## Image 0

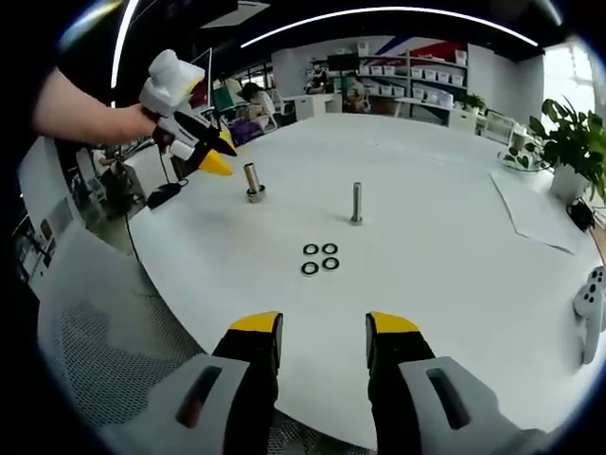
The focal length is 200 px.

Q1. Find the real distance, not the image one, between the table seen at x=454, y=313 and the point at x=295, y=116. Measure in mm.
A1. 3963 mm

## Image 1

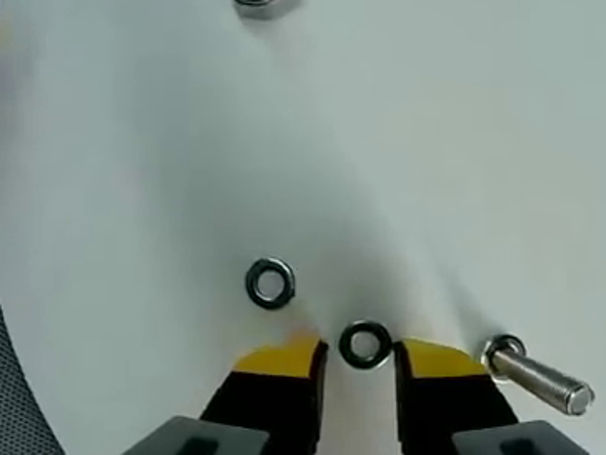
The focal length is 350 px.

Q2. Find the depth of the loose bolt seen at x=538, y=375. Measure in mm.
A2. 80 mm

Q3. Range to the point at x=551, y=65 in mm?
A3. 129 mm

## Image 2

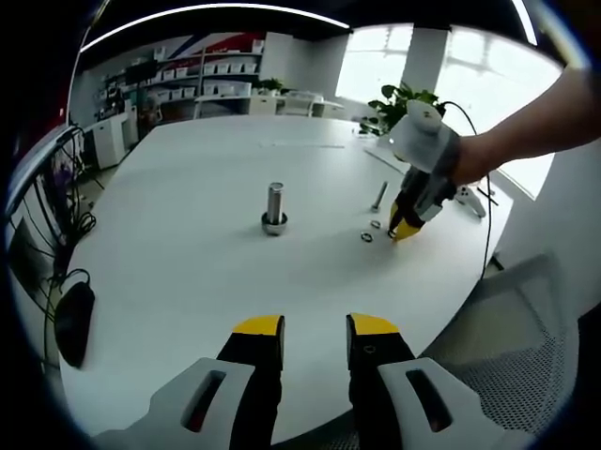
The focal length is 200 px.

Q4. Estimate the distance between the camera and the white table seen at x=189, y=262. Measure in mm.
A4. 205 mm

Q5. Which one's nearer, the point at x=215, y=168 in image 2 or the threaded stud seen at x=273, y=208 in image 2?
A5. the threaded stud seen at x=273, y=208 in image 2

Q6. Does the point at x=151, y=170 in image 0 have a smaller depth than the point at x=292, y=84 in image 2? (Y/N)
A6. Y

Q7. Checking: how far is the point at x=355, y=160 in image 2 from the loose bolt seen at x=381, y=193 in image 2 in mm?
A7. 266 mm

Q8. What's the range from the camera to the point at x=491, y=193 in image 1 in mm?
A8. 128 mm

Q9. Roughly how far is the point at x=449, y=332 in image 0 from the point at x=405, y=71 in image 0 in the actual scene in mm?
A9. 5414 mm

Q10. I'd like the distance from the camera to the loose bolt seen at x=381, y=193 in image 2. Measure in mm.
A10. 343 mm

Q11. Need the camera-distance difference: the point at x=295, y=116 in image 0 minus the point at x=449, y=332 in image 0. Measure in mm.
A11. 3263 mm

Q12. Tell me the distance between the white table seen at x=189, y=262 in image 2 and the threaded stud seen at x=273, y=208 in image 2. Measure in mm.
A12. 127 mm

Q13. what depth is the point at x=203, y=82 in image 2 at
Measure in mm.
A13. 3234 mm

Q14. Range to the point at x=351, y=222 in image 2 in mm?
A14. 321 mm

